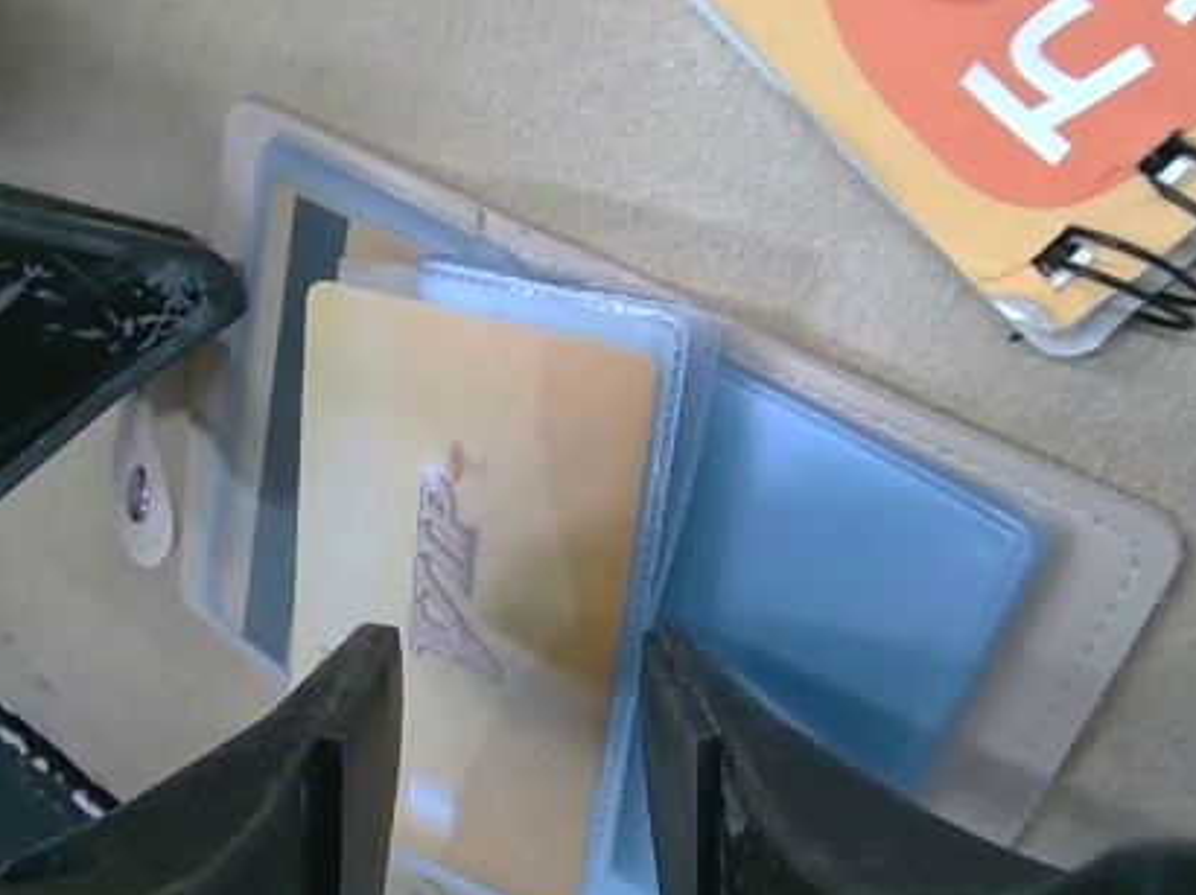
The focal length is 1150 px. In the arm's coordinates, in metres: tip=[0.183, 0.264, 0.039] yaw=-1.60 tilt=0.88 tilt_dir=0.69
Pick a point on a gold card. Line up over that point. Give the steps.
Gold card: pixel (474, 444)
Spot straight below the gripper: (575, 622)
Gap right in the image ≈ -0.014 m
Gap up in the image ≈ 0.024 m
Image right, in the arm's axes = (cos(yaw), sin(yaw)) = (cos(-1.60), sin(-1.60)) = (-0.029, -1.000)
Image up, in the arm's axes = (-sin(yaw), cos(yaw)) = (1.000, -0.029)
Move = gap right × image right + gap up × image up = -0.014 × (-0.029, -1.000) + 0.024 × (1.000, -0.029) = (0.024, 0.013) m
New position = tip + move = (0.183, 0.264) + (0.024, 0.013) = (0.207, 0.277) m
Distance to move = √(0.024² + 0.013²) = 0.027 m
Lined up to begin with (within 0.02 m)? 0.027 ≥ 0.02, so no
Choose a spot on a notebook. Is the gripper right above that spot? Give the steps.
Notebook: pixel (1077, 27)
Spot straight below the gripper: (575, 622)
Gap right in the image ≈ 0.057 m
Gap up in the image ≈ 0.072 m
Image right, in the arm's axes = (cos(yaw), sin(yaw)) = (cos(-1.60), sin(-1.60)) = (-0.029, -1.000)
Image up, in the arm's axes = (-sin(yaw), cos(yaw)) = (1.000, -0.029)
Move = gap right × image right + gap up × image up = 0.057 × (-0.029, -1.000) + 0.072 × (1.000, -0.029) = (0.070, -0.059) m
New position = tip + move = (0.183, 0.264) + (0.070, -0.059) = (0.253, 0.205) m
Distance to move = √(0.070² + (-0.059)²) = 0.092 m
Lined up (within 0.02 m)? 0.092 ≥ 0.02, so no
